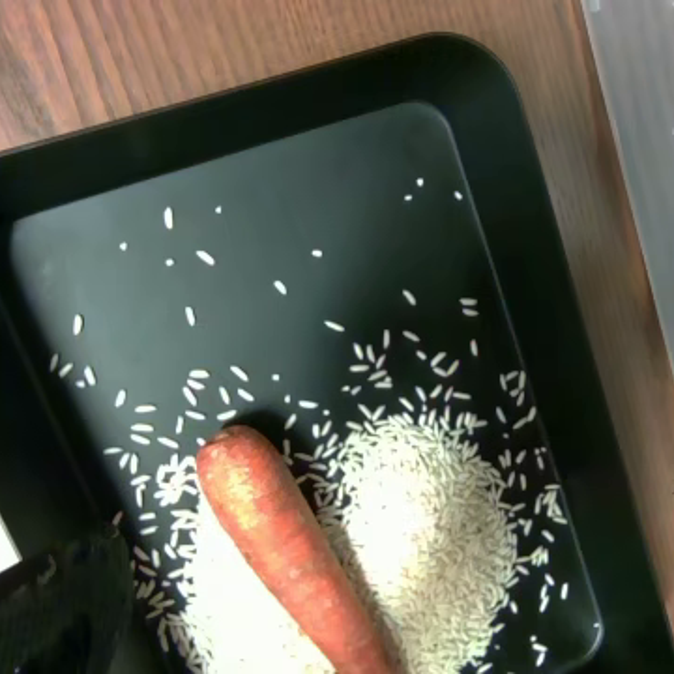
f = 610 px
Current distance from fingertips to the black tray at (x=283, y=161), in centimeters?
About 15.8 centimeters straight-line.
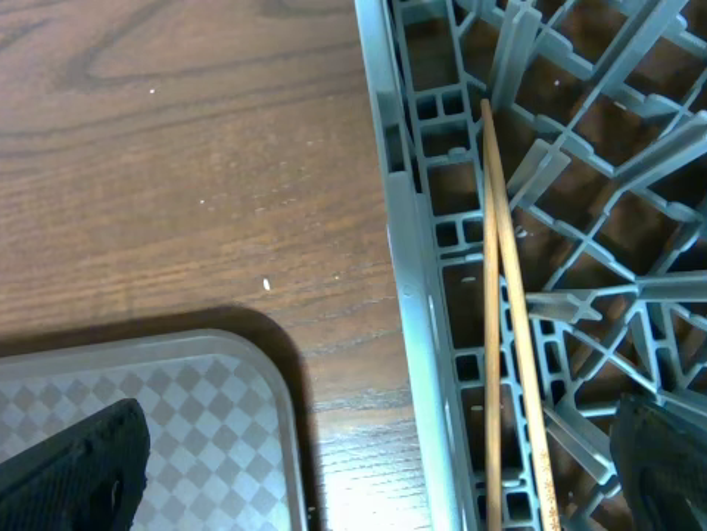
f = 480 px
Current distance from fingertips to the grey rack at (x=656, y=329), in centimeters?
About 19.1 centimeters straight-line.
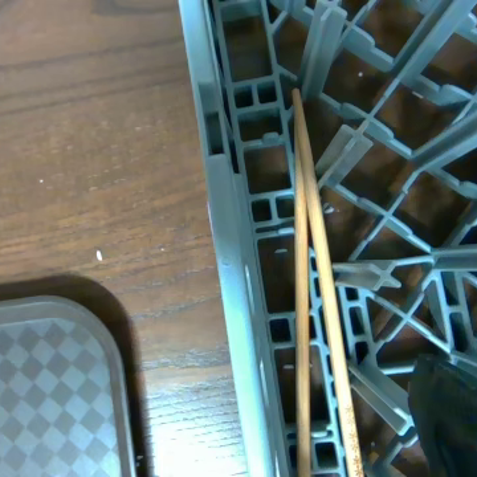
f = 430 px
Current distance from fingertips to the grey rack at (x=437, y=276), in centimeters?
About 18.4 centimeters straight-line.
